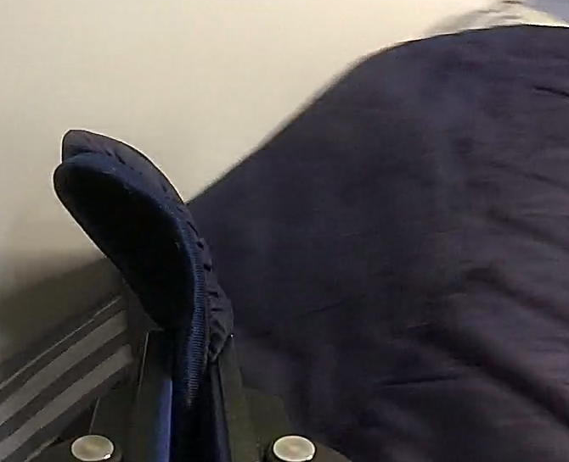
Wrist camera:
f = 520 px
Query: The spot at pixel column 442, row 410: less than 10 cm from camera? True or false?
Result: false
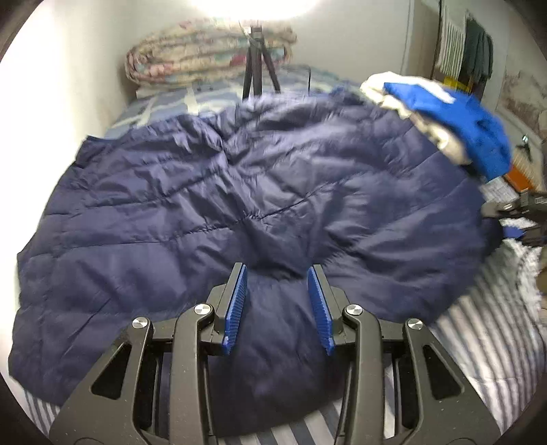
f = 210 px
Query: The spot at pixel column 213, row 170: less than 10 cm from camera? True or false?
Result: false
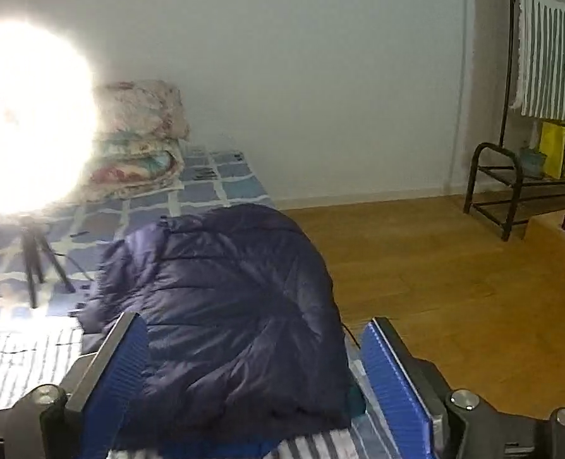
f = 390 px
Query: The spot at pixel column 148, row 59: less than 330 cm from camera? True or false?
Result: true
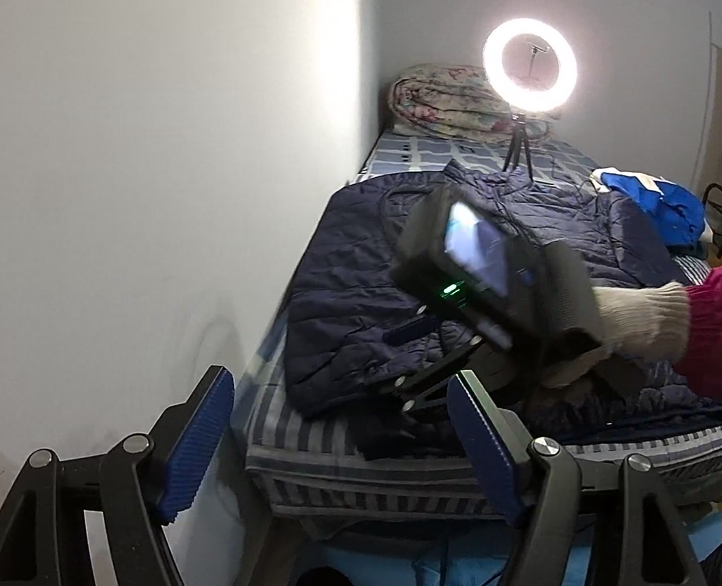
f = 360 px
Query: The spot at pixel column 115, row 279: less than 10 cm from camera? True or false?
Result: false
